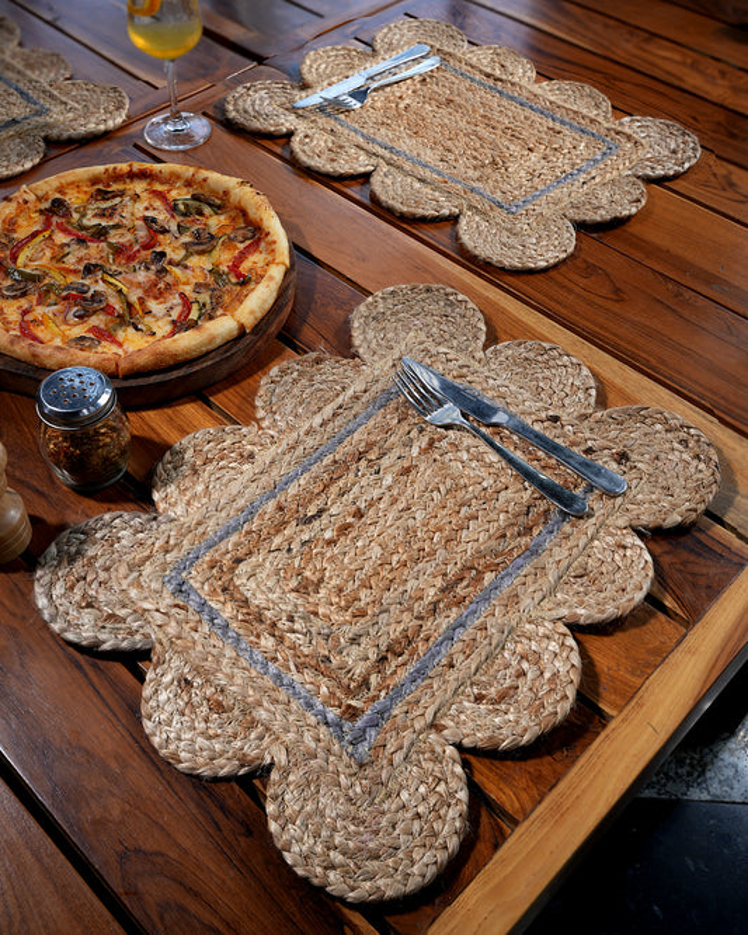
[INFO] breadth of the glass spice shaker (meters): 0.067
[INFO] depth to the glass spice shaker (meters): 0.929
[INFO] estimated width of the braided jute placemat seen at (374, 583) (meters): 0.309
[INFO] length of the glass spice shaker (meters): 0.095
